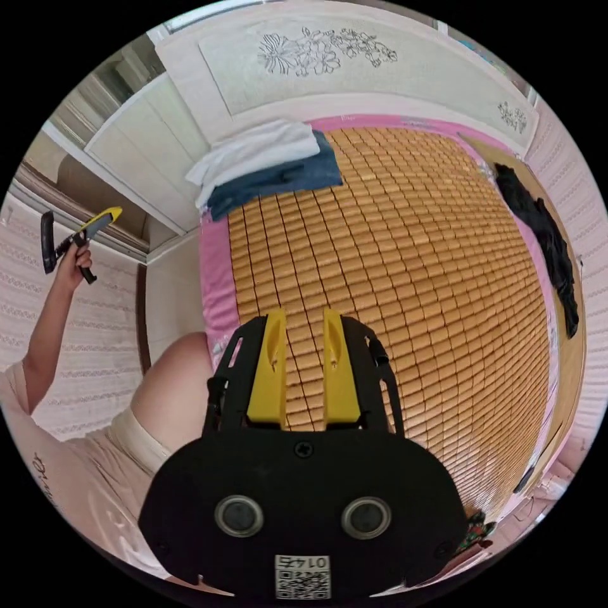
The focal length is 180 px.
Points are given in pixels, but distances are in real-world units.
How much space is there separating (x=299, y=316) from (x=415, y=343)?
18.4 cm

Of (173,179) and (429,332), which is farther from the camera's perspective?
(173,179)

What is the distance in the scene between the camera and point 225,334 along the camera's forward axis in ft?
0.929

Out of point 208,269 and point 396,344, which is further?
point 208,269

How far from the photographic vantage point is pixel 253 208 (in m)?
0.308

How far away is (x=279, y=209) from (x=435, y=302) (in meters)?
0.321

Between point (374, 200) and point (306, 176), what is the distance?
0.134 m

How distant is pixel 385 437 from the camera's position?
0.044 m

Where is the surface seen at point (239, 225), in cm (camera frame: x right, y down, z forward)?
(-13.0, -16.4, 30.6)

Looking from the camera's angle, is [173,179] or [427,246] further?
[173,179]

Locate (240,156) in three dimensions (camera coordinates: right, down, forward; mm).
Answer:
(-136, -322, 272)

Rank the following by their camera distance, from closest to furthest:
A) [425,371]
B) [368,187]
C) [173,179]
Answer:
[425,371], [368,187], [173,179]

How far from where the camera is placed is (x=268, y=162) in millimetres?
256

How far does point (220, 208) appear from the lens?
11.40 inches

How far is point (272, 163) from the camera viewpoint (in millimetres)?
258

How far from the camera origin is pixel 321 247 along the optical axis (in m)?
0.277

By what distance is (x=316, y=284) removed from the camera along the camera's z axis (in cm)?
26.8

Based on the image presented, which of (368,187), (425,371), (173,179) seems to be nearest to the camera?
(425,371)

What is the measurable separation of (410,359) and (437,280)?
139 mm

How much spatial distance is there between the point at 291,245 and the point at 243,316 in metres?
0.142

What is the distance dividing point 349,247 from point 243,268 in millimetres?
184

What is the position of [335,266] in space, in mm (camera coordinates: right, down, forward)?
(47, -67, 269)

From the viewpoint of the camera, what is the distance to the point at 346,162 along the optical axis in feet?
0.999
